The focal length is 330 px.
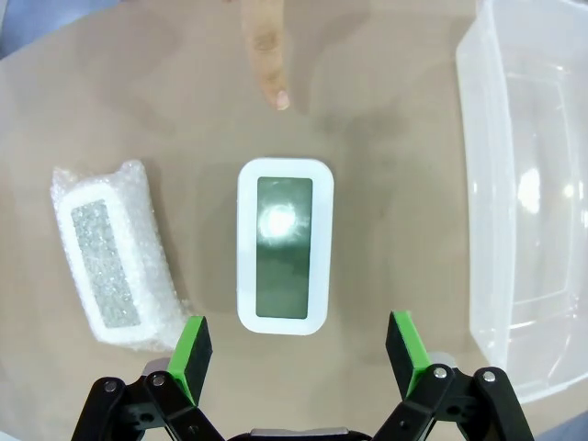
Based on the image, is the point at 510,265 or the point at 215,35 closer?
the point at 510,265

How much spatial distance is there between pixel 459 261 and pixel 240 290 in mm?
202

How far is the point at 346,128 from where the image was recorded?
27.7cm

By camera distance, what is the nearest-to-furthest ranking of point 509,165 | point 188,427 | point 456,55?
point 188,427 < point 509,165 < point 456,55

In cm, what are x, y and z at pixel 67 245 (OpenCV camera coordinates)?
(-19.8, 1.6, 24.5)

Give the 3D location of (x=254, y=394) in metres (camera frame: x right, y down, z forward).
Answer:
(-0.042, 0.173, 0.317)

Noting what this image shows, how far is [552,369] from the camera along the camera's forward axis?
25.3 centimetres

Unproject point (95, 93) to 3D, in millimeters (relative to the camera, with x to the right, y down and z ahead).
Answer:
(-203, -137, 279)

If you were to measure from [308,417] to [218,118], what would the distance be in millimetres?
313

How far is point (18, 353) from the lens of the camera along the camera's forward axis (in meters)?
0.329

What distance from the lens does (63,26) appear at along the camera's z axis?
0.879 ft

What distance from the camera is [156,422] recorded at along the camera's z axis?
0.092m

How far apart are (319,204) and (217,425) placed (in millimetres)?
276

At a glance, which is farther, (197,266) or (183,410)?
(197,266)

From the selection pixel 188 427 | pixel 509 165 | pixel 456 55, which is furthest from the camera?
pixel 456 55

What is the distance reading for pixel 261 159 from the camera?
23.8 centimetres

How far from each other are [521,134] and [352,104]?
17.5 centimetres

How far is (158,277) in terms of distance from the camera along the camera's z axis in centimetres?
26.3

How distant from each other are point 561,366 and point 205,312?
1.248ft

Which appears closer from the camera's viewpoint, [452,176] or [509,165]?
[509,165]

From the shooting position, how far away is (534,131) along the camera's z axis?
0.267 metres

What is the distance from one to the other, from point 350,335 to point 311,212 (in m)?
0.135

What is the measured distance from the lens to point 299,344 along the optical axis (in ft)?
1.005
